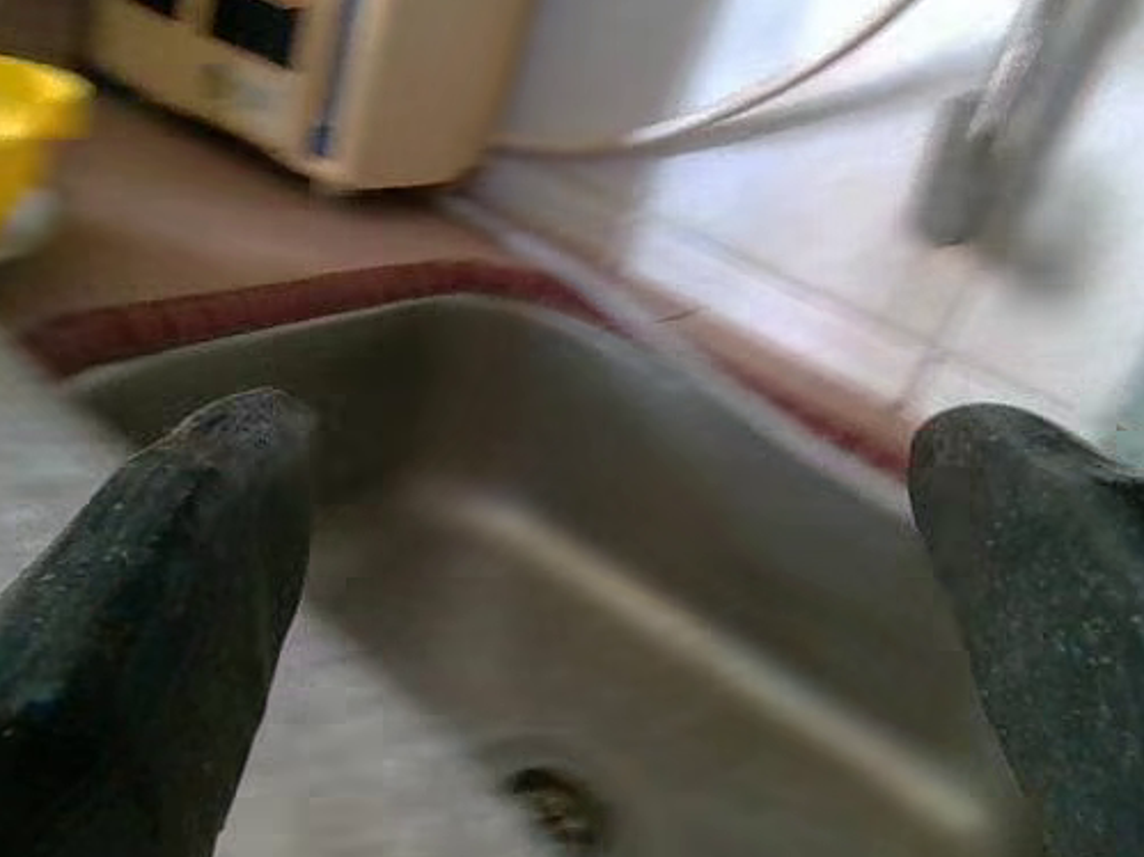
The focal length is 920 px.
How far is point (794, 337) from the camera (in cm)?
54.1
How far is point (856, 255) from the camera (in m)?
0.515
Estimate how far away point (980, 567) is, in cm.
8.7
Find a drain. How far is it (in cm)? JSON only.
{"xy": [567, 812], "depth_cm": 40.6}
